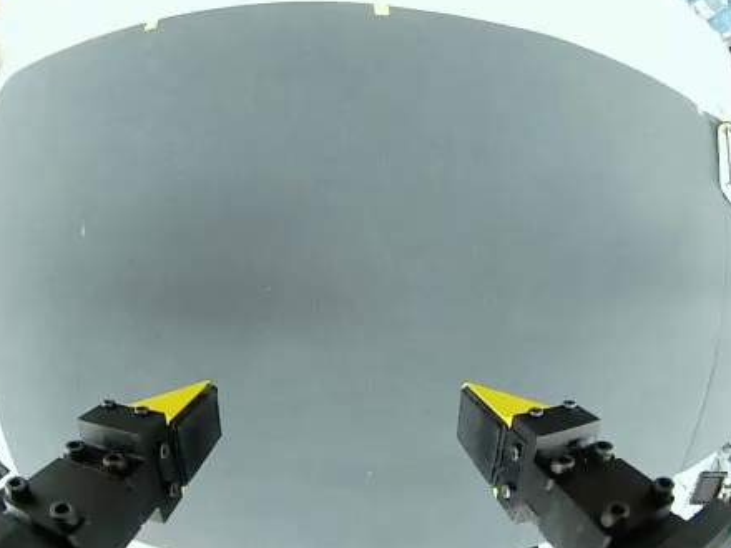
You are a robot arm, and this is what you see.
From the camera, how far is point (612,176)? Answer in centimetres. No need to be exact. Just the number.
33

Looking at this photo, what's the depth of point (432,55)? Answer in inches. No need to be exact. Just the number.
12

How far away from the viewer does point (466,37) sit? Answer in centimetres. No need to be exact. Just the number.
32

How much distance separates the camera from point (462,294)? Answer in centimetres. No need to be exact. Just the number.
33

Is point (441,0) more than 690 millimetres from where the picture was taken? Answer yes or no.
no

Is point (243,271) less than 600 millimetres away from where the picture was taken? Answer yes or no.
yes

